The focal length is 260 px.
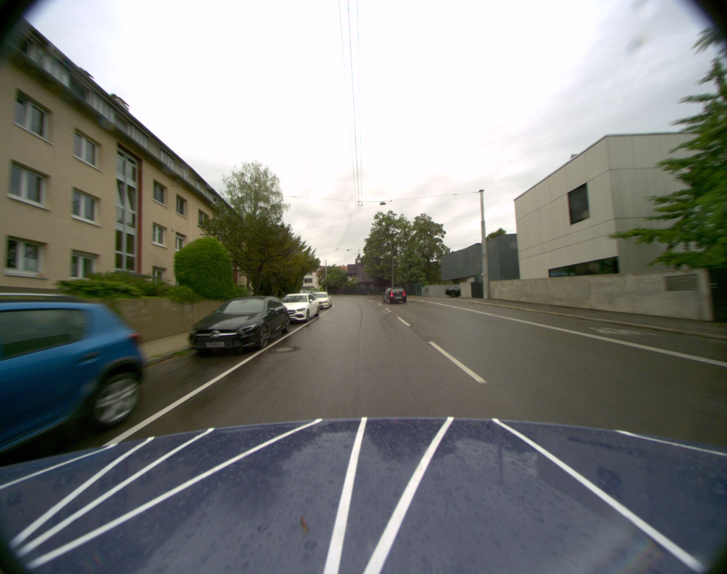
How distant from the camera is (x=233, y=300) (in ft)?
41.9

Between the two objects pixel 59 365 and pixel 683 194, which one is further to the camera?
pixel 683 194

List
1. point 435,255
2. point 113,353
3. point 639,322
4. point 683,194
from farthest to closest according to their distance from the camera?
point 435,255
point 683,194
point 639,322
point 113,353

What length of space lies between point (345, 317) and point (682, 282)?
1310 centimetres

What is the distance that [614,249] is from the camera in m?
11.4

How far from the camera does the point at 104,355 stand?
299 centimetres

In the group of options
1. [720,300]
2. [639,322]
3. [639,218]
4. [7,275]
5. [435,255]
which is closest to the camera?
[720,300]

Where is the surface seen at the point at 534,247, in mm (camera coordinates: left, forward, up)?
(-11069, 16650, 2743)

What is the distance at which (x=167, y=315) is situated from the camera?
331 inches

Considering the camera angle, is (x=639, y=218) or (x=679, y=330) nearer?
(x=679, y=330)

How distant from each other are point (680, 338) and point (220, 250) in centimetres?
1533

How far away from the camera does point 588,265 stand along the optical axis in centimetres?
1265

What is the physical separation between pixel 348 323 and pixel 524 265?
44.4 ft

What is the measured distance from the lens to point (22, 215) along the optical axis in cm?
946

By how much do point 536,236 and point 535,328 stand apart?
10.4 m

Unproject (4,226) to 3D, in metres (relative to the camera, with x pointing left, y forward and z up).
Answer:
(12.60, 8.92, 2.23)

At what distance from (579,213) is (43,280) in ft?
79.9

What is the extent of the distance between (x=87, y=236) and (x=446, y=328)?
16539 millimetres

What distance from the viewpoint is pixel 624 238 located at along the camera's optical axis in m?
10.2

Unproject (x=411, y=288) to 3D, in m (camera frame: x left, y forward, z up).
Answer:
(-6.97, 38.05, 0.15)

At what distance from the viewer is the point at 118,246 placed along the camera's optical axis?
1502 centimetres

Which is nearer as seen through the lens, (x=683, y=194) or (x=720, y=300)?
(x=720, y=300)

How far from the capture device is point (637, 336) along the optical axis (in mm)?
7056
